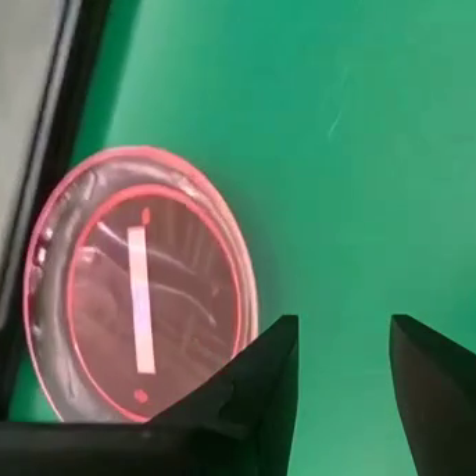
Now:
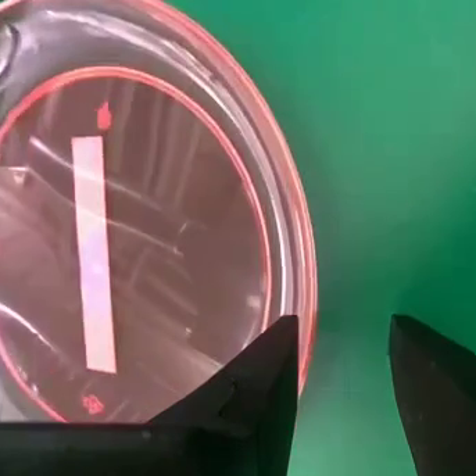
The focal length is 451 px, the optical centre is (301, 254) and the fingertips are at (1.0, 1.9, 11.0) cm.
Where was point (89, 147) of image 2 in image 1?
[138, 233]
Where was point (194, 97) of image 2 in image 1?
[189, 205]
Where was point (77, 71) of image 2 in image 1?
[128, 192]
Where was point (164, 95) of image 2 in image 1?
[178, 203]
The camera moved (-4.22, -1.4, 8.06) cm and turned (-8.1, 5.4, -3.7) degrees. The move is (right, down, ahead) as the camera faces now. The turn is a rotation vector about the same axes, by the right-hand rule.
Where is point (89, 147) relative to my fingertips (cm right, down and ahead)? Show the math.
Match in image 1: (138, 233)
Lens distortion: small
Without the rotation = (138, 233) rotated by (8.1, -5.4, 3.7) degrees = (88, 153)
Disparity in y = 153 - 147 = 6 px, too small to triangulate
Estimated depth ≈ 14.1 cm
Right of the camera = (x - centre x) · depth / focal length = (89 - 301) · 14.1 / 451 = -6.6 cm
Down from the camera = (y - centre y) · depth / focal length = (147 - 254) · 14.1 / 451 = -3.3 cm
From the fingertips = (right, down, depth) - fingertips = (-6.6, -3.3, 14.1) - (1.0, 1.9, 11.0) = (-7.6, -5.2, 3.1) cm
Is that point where the fingertips would close? no
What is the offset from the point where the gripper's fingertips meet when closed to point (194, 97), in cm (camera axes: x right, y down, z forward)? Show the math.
Match in image 1: (189, 205)
Lens distortion: small
Without the rotation = (189, 205) rotated by (8.1, -5.4, 3.7) degrees = (145, 128)
Disparity in x = 145 - 194 = -49 px
Pixels from centre = 145 - 301 = -156 px
Depth = (focal length · move right - pixels from centre · move ahead) / disparity = (451 · (-4.22) - (-156) · 8.06) / (-49) = (-1903.22 - (-1257.36)) / (-49) = -645.86 / (-49) = 13.2 cm
Right of the camera = (x - centre x) · depth / focal length = (194 - 301) · 13.2 / 451 = -3.1 cm
Down from the camera = (y - centre y) · depth / focal length = (97 - 254) · 13.2 / 451 = -4.6 cm
From the fingertips = (right, down, depth) - fingertips = (-3.1, -4.6, 13.2) - (1.0, 1.9, 11.0) = (-4.1, -6.5, 2.2) cm
Is that point where the fingertips would close? no
